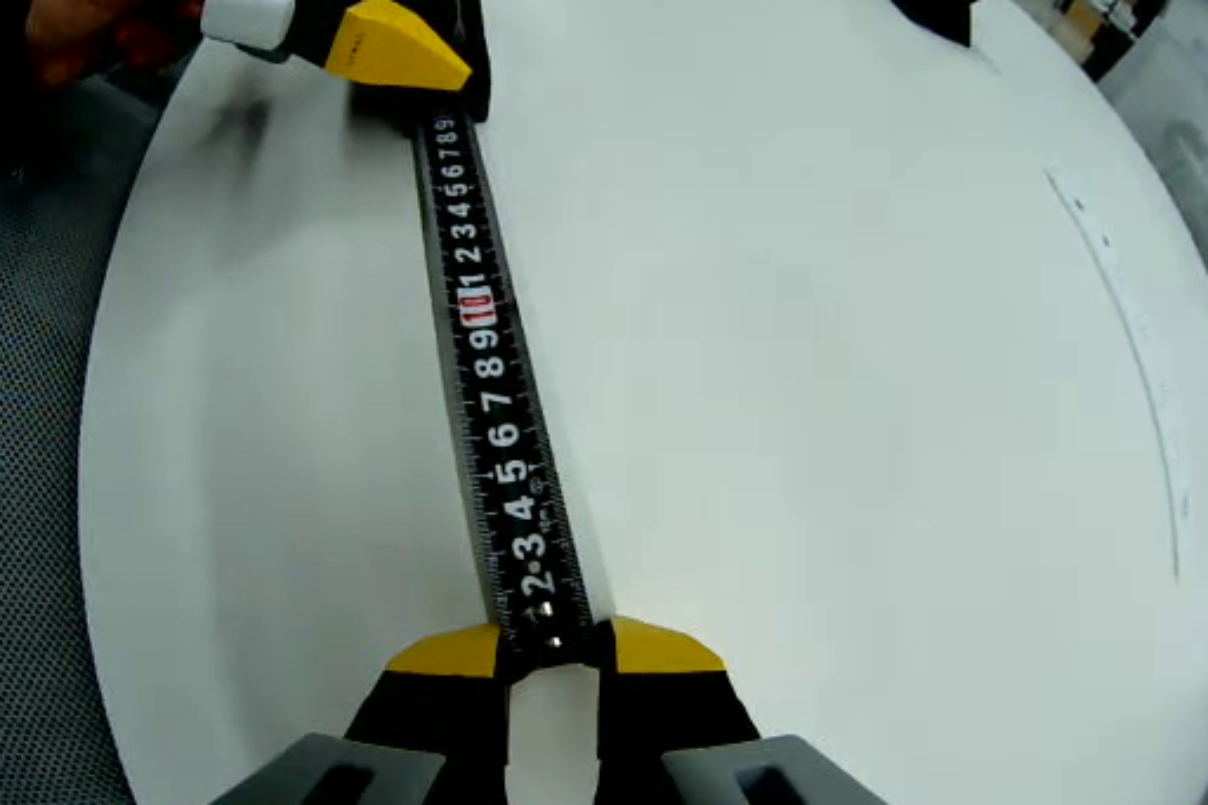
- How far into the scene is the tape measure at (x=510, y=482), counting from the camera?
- I'd estimate 4.6 inches.
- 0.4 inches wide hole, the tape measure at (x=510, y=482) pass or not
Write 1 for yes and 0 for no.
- 0
